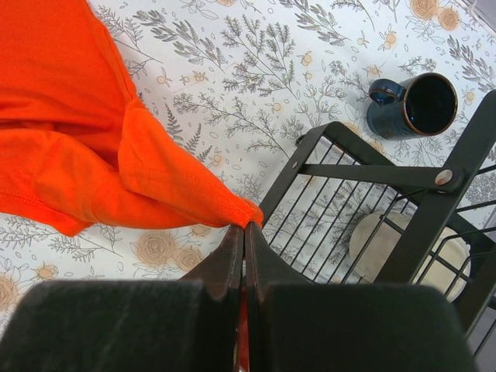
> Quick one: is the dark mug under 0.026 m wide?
no
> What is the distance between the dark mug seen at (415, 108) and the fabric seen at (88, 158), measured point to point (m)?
0.359 m
